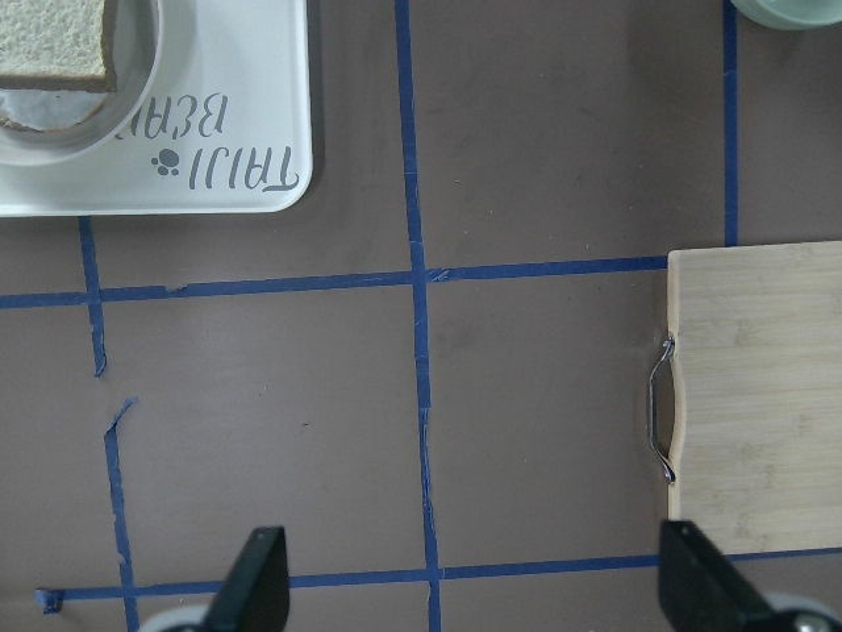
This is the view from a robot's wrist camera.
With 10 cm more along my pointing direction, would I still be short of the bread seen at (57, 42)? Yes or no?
yes

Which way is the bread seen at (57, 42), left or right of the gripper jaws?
left

